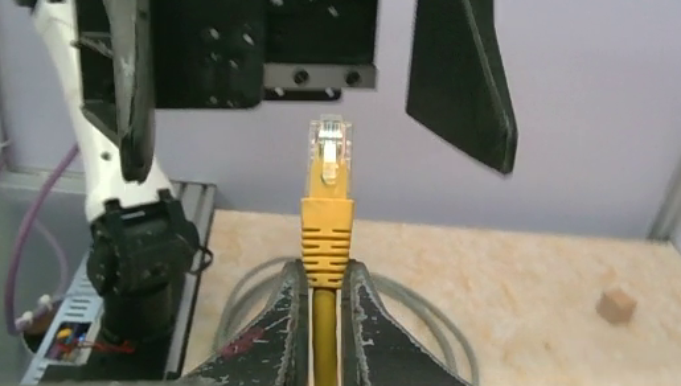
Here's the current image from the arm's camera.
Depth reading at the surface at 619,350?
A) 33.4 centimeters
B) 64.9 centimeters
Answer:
B
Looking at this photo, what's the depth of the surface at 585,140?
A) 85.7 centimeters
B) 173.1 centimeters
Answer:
A
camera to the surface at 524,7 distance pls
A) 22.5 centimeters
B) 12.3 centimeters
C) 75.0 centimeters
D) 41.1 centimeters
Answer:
C
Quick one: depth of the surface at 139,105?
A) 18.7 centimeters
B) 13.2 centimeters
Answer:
B
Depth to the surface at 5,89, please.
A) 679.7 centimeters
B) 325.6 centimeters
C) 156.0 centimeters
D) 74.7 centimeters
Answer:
D
